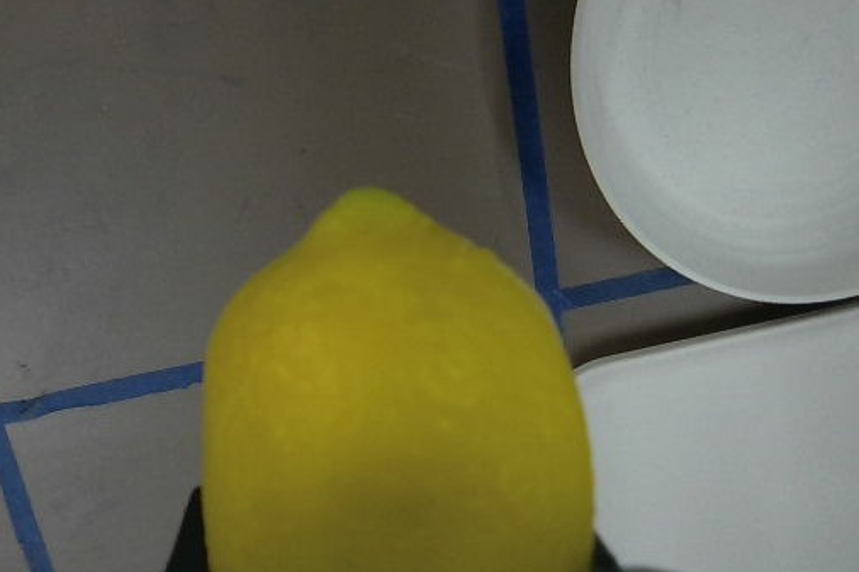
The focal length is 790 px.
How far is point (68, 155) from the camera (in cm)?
29.8
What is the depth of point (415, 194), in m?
0.311
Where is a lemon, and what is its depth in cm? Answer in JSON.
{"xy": [396, 482], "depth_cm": 11.2}
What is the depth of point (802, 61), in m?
0.301
